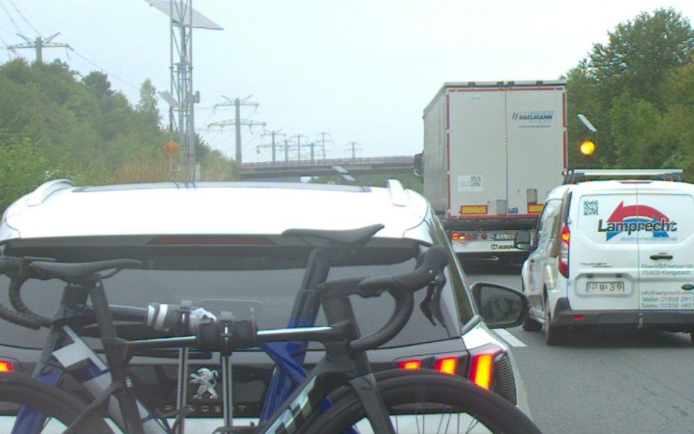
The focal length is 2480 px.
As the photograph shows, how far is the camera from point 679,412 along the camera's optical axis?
18.2m

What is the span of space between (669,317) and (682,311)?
18 cm

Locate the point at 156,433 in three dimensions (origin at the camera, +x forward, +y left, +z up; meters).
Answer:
(5.71, 0.44, -0.50)

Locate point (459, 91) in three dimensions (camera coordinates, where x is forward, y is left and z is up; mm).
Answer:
(51960, -2369, 2616)

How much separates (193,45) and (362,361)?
195 ft

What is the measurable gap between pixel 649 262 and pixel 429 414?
2005cm

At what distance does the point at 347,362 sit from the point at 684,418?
1221 centimetres

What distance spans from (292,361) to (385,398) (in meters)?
0.23

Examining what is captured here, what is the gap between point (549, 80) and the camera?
51.7 metres

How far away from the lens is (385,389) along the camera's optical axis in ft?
19.7

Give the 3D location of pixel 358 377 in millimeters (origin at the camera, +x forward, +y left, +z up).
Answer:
(5556, -25, -356)

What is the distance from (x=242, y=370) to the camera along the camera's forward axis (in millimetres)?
5704

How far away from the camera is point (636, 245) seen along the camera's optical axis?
25.5 meters

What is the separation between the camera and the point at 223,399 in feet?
20.0

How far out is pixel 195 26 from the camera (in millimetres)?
64989

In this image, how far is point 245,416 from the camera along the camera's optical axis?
591 centimetres

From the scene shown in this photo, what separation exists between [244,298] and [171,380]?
32cm

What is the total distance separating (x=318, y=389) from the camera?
577 cm
